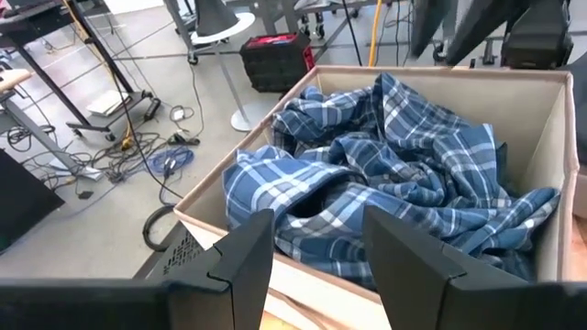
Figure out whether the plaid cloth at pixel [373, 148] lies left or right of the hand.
Right.
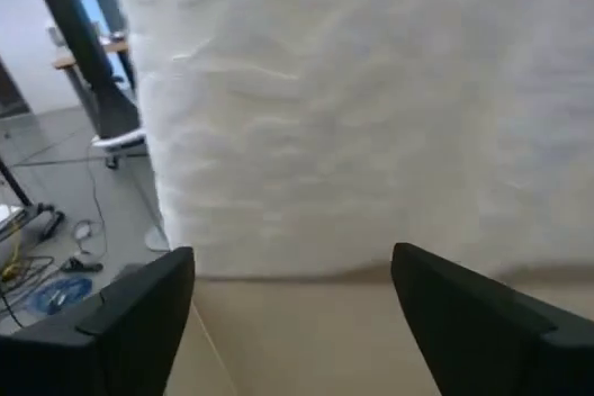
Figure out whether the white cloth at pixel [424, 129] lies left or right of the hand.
Right.
